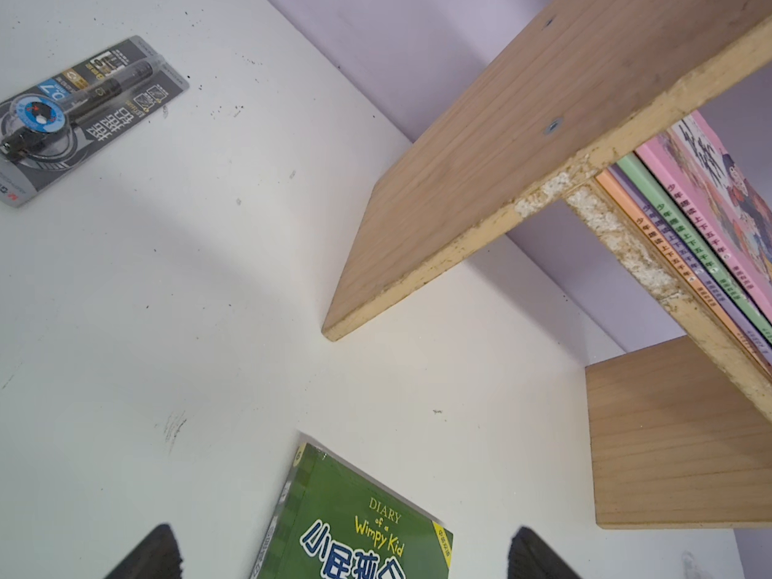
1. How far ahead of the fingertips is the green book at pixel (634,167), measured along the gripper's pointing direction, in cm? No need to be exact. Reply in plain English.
Along where the gripper points, the separation between its tips and the green book at pixel (634,167) is 13 cm.
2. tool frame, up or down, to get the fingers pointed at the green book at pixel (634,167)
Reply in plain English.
In the gripper's frame, the vertical direction toward the green book at pixel (634,167) is up.
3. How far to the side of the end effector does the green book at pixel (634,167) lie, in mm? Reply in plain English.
I need to move sideways to line up with the green book at pixel (634,167), and the move is 129 mm to the right.
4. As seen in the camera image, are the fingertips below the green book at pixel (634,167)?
Yes.
